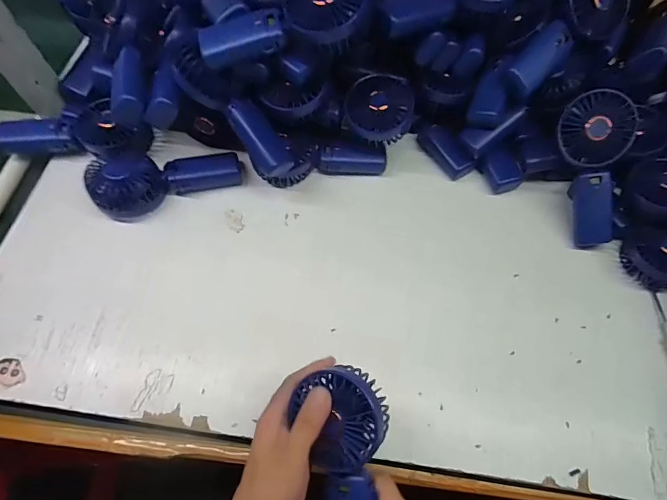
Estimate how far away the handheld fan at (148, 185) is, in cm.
50.7
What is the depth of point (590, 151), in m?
0.472
